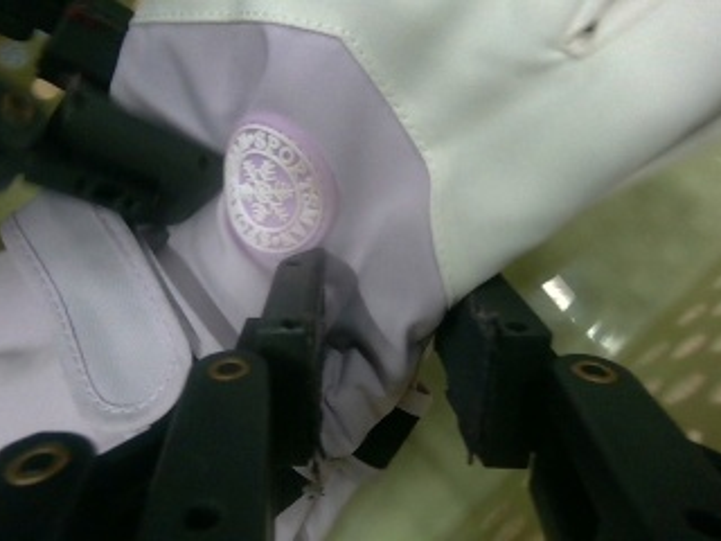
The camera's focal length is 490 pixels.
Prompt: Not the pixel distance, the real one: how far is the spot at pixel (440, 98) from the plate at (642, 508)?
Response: I can't see the plate here.

